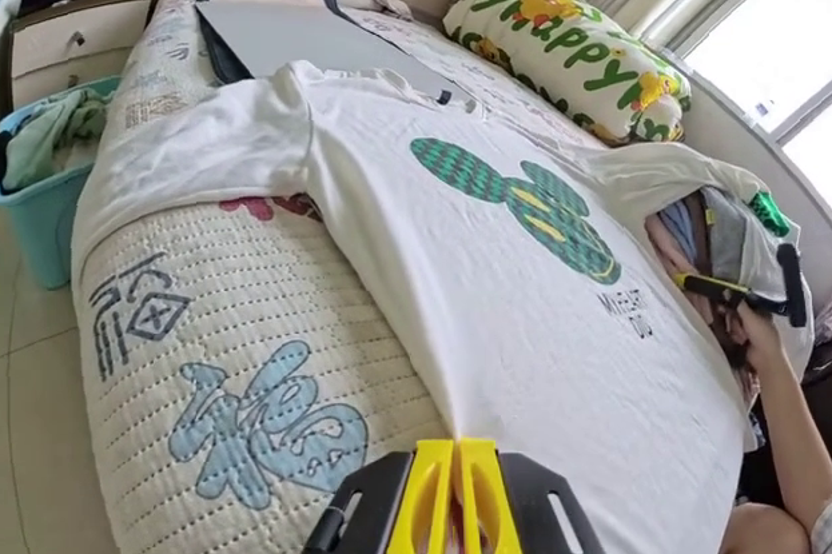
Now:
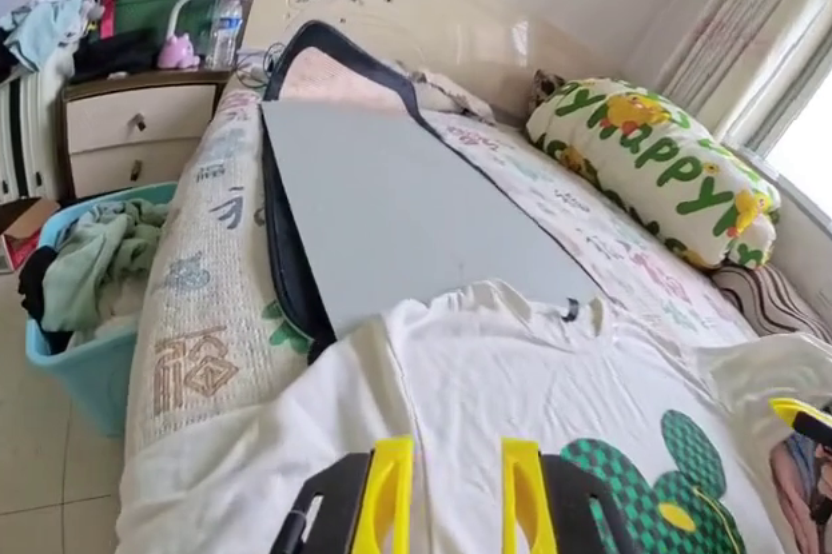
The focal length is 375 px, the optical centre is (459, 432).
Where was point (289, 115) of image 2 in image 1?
[220, 10]
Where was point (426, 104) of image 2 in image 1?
[345, 2]
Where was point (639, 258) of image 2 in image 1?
[536, 111]
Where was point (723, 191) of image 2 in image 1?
[627, 71]
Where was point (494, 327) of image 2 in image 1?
[379, 91]
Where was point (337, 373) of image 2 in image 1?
[260, 90]
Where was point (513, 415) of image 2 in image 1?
[386, 121]
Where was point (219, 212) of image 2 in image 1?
[172, 55]
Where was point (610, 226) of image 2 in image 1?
[513, 91]
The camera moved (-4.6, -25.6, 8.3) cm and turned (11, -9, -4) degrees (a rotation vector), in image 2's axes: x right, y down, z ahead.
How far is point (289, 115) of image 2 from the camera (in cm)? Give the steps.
Match in image 1: (220, 10)
Lens distortion: too large to triangulate
Depth by eye ~ 59.5 cm
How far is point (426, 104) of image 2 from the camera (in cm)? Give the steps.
Match in image 1: (345, 2)
Lens distortion: too large to triangulate
Depth by eye ~ 100.8 cm
